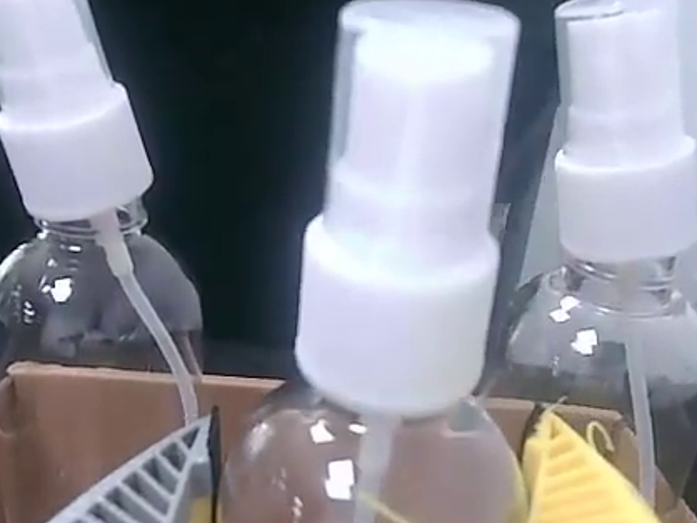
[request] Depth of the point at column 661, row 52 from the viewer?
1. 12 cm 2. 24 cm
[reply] 1
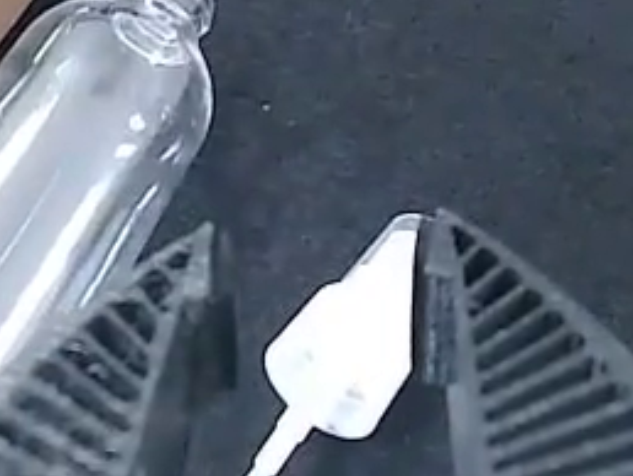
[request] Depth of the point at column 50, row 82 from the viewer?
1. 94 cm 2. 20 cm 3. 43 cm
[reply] 2
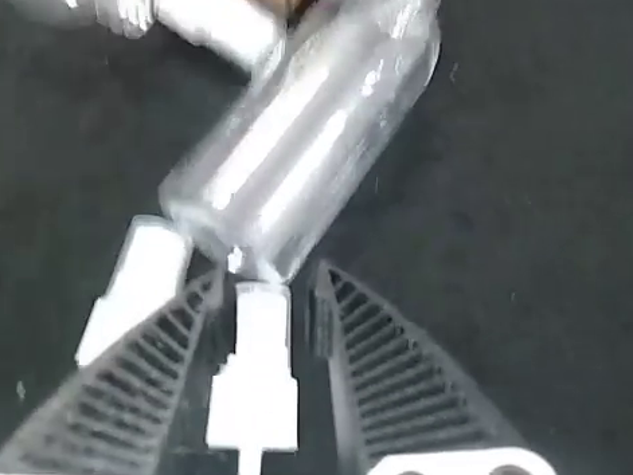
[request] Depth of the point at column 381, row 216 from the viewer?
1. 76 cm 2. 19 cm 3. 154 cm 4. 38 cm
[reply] 2
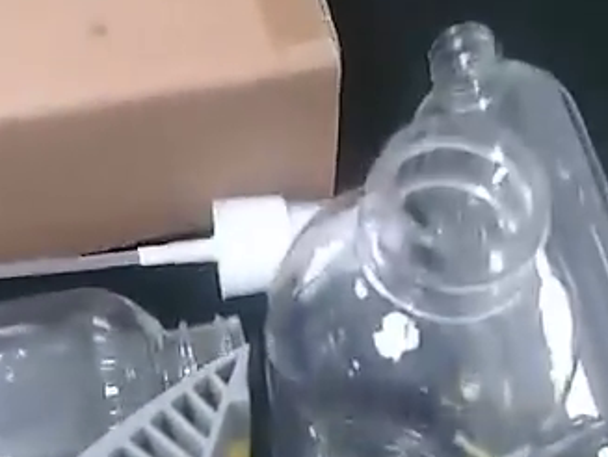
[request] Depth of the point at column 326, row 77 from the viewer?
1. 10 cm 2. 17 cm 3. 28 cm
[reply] 2
